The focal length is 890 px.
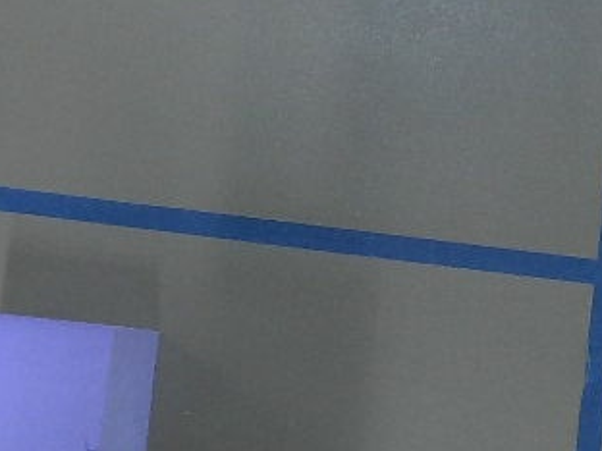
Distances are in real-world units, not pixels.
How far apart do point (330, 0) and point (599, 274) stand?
0.157m

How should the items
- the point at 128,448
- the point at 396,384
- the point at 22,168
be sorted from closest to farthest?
1. the point at 128,448
2. the point at 396,384
3. the point at 22,168

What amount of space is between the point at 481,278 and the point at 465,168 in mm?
45

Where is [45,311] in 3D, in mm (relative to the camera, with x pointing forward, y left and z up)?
(369, 104, -35)

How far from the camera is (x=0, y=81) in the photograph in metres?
0.384

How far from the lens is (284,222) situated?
36.5 cm

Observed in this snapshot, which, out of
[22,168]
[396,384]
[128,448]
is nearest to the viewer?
[128,448]

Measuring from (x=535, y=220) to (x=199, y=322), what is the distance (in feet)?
0.465

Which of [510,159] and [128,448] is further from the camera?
[510,159]

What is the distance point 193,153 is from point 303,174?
0.046 metres

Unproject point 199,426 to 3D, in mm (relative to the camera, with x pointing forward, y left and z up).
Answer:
(356, 40, -81)

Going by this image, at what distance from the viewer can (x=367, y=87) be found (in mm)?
369

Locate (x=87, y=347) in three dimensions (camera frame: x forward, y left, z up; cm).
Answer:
(30.3, 7.1, -4.1)

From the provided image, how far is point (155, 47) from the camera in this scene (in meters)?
0.380

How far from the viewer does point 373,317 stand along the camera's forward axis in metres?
0.356

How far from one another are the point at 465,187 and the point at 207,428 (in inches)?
5.61

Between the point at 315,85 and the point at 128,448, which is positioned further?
the point at 315,85

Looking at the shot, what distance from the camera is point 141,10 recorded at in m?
0.383

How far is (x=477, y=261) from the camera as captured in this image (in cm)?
35.5

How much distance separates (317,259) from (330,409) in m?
0.061

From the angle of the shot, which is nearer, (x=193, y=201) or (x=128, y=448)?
(x=128, y=448)

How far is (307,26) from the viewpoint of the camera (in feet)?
1.232

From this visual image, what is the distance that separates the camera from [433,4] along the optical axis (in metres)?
0.372
